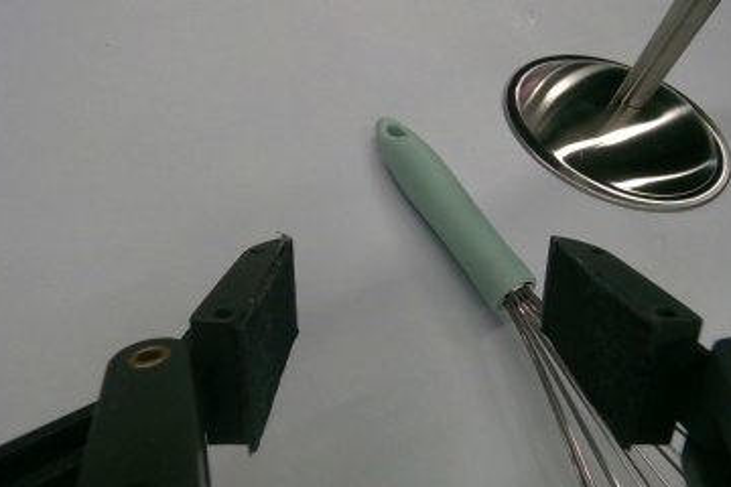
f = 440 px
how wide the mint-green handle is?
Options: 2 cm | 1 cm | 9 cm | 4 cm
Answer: 2 cm
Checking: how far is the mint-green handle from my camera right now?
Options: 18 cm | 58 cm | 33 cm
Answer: 18 cm
